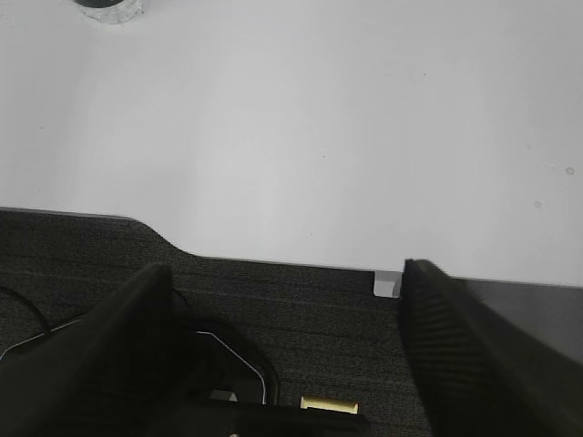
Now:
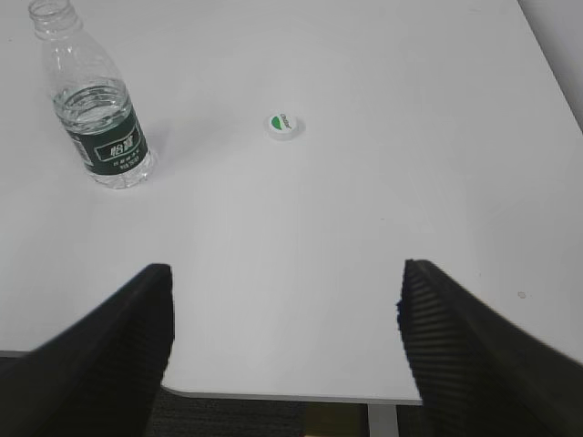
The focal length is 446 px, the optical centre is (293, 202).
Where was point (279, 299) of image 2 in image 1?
[299, 166]
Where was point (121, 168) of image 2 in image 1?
[112, 1]
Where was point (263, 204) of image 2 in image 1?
[284, 50]
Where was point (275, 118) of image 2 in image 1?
out of view
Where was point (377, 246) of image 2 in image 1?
[414, 108]
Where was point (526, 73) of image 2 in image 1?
out of view
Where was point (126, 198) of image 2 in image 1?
[122, 37]
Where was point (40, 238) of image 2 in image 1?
[32, 85]
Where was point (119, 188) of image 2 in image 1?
[113, 24]
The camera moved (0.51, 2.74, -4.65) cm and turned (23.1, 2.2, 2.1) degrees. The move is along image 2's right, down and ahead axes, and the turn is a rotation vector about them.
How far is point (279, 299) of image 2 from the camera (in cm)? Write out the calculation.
Same point in image 1: (299, 166)
Lens distortion: small
Corrected for the turn = (299, 166) rotated by (-23.1, -2.2, -2.1) degrees = (284, 351)
Shift in y = 351 - 299 = 52 px
Pixels from centre = 351 - 202 = 149 px
Depth = (focal length · move down - pixels from centre · move ahead) / shift = (446 · 2.74 - 149 · (-4.65)) / 52 = (1222.04 - (-692.85)) / 52 = 1914.89 / 52 = 36.8 cm
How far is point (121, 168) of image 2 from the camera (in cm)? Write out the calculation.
Same point in image 1: (112, 1)
Lens distortion: small
Corrected for the turn = (112, 1) rotated by (-23.1, -2.2, -2.1) degrees = (105, 198)
Shift in y = 198 - 168 = 30 px
Pixels from centre = 198 - 202 = -4 px
Depth = (focal length · move down - pixels from centre · move ahead) / shift = (446 · 2.74 - (-4) · (-4.65)) / 30 = (1222.04 - 18.6) / 30 = 1203.44 / 30 = 40.1 cm
